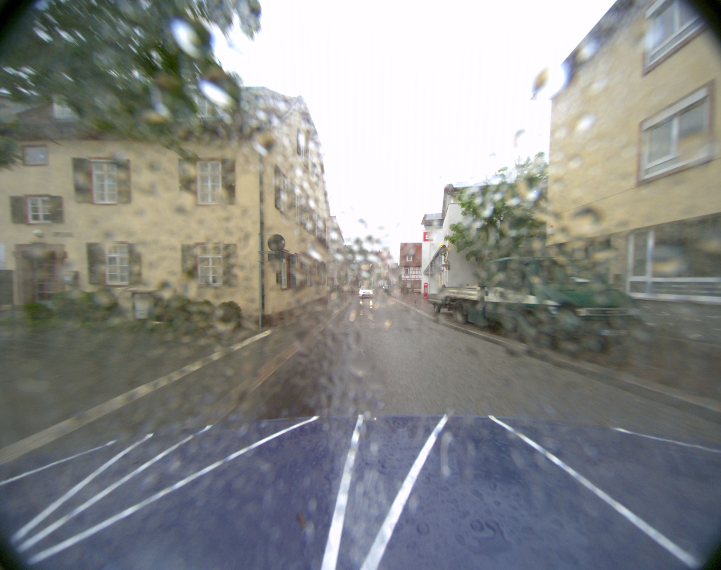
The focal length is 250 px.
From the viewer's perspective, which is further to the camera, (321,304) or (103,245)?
(321,304)

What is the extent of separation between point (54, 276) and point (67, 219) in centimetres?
364

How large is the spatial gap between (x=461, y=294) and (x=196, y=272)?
9.59 meters

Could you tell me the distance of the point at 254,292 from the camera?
8.88 m

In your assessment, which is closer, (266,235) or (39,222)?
(266,235)

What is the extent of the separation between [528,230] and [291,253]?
52.8 feet

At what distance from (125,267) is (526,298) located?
1301cm

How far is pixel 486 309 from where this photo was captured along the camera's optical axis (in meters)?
7.83

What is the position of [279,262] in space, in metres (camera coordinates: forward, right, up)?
(8.35, -2.72, 0.83)

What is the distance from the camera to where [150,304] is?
7.32 m

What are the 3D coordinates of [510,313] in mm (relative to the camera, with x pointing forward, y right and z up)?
(6635, 3882, -669)

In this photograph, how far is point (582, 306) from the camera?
200 inches

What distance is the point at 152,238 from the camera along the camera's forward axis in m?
9.01

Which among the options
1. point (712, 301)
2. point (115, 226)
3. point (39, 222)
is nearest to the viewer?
point (712, 301)

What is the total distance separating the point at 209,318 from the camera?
26.0 ft

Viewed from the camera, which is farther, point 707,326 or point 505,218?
point 505,218

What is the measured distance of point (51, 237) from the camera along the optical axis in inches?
361

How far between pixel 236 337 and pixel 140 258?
16.3ft

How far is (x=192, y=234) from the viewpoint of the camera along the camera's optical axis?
8949 millimetres

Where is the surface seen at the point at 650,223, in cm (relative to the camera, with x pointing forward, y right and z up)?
(737, 840, 187)

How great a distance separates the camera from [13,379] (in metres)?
4.17

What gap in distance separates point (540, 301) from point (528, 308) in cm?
37

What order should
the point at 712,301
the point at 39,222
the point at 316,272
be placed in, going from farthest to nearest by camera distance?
the point at 316,272 → the point at 39,222 → the point at 712,301
